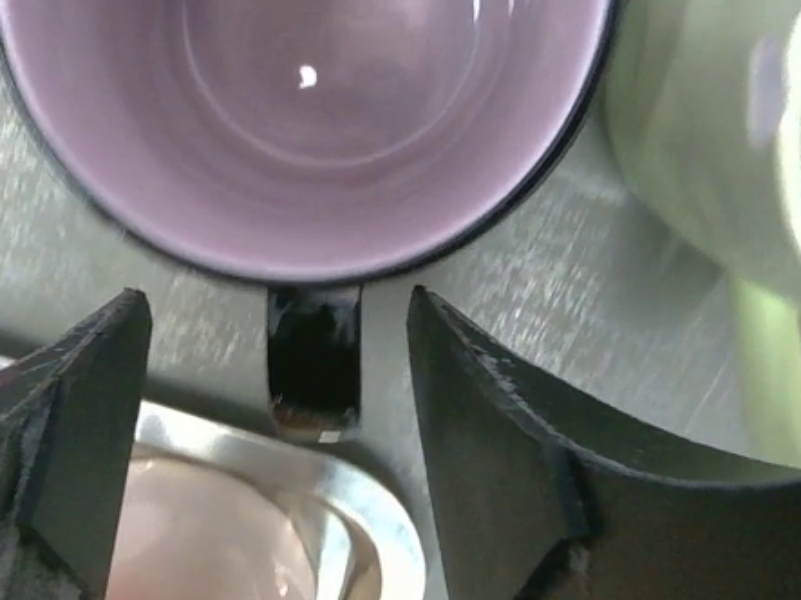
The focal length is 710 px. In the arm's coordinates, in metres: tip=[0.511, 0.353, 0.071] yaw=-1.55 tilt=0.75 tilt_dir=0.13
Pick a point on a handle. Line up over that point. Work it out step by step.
Handle: pixel (776, 389)
Going straight down, the gripper lands at: (297, 265)
Gap right in the image ≈ 0.104 m
Gap up in the image ≈ -0.016 m
Image right, in the arm's axes = (cos(yaw), sin(yaw)) = (cos(-1.55), sin(-1.55)) = (0.021, -1.000)
Image up, in the arm's axes = (-sin(yaw), cos(yaw)) = (1.000, 0.021)
Move = gap right × image right + gap up × image up = 0.104 × (0.021, -1.000) + (-0.016) × (1.000, 0.021) = (-0.014, -0.104) m
New position = tip + move = (0.511, 0.353) + (-0.014, -0.104) = (0.497, 0.249) m
Length of the move = √((-0.014)² + (-0.104)²) = 0.105 m
Already lined up (within 0.02 m)? 0.105 ≥ 0.02, so no
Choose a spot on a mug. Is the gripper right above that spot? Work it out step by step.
Mug: pixel (299, 6)
Going straight down, the gripper lands at: (297, 265)
Gap right in the image ≈ 0.000 m
Gap up in the image ≈ 0.066 m
Image right, in the arm's axes = (cos(yaw), sin(yaw)) = (cos(-1.55), sin(-1.55)) = (0.021, -1.000)
Image up, in the arm's axes = (-sin(yaw), cos(yaw)) = (1.000, 0.021)
Move = gap right × image right + gap up × image up = 0.000 × (0.021, -1.000) + 0.066 × (1.000, 0.021) = (0.066, 0.001) m
New position = tip + move = (0.511, 0.353) + (0.066, 0.001) = (0.577, 0.354) m
Length of the move = √(0.066² + 0.001²) = 0.066 m
Lined up (within 0.02 m)? 0.066 ≥ 0.02, so no
